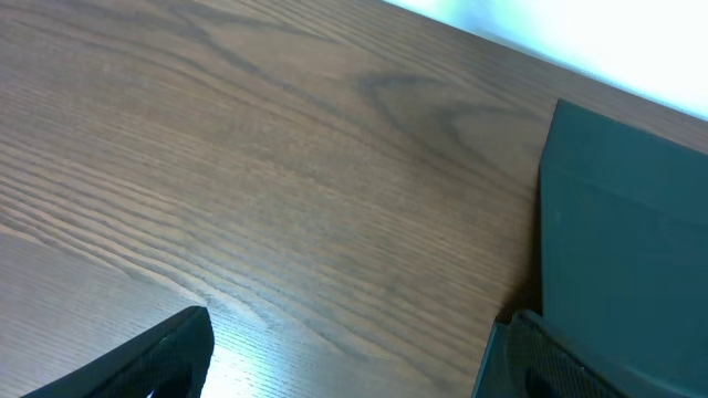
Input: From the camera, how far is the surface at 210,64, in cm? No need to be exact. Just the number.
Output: 36
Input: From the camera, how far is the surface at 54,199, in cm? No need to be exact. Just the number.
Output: 33
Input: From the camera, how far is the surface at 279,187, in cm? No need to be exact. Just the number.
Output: 35
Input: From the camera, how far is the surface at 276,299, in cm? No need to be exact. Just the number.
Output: 33
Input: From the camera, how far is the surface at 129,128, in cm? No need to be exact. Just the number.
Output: 35
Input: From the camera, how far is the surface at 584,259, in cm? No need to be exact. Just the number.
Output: 31
